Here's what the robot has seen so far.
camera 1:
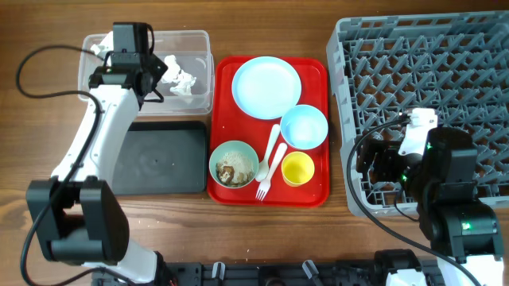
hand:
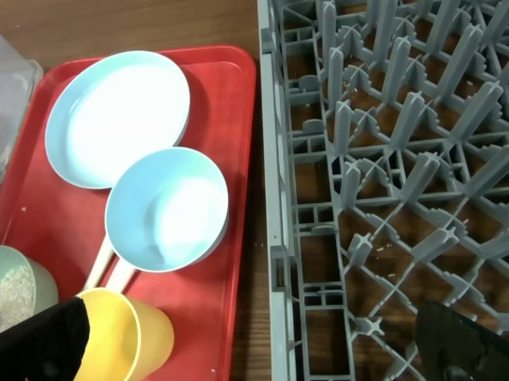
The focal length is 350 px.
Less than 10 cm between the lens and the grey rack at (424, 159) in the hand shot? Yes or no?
no

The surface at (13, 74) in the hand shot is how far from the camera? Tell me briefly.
About 43.7 cm from the camera.

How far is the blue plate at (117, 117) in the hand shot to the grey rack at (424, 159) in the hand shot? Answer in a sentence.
That's roughly 34.2 cm.

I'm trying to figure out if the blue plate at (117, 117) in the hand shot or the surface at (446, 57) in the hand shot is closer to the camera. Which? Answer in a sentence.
The surface at (446, 57) in the hand shot is closer.

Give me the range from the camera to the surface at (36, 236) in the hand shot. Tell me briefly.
Estimated at 38.4 cm.

